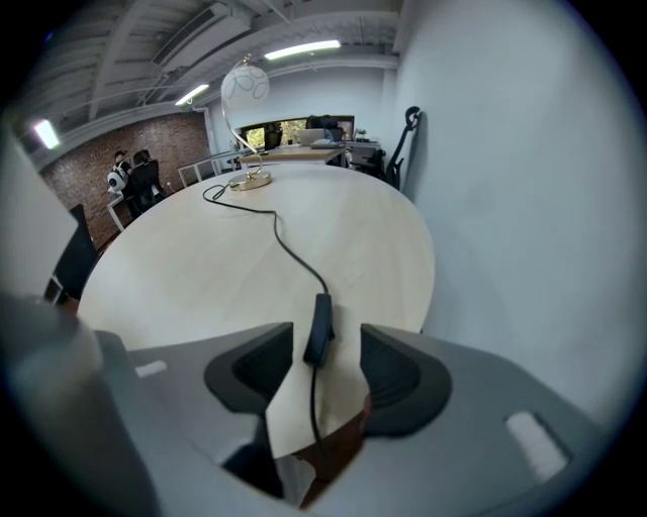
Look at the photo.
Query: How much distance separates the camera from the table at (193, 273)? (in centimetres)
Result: 17.5 centimeters
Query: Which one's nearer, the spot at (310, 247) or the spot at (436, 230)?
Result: the spot at (310, 247)
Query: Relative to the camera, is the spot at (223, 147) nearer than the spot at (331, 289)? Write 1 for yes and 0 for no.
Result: 0
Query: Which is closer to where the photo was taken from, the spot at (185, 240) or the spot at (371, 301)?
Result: the spot at (371, 301)
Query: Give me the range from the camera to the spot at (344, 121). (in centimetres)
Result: 276.9 centimeters
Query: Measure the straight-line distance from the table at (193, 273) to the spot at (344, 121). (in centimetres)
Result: 395.8 centimeters
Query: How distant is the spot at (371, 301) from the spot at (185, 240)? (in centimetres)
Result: 33.8 centimeters
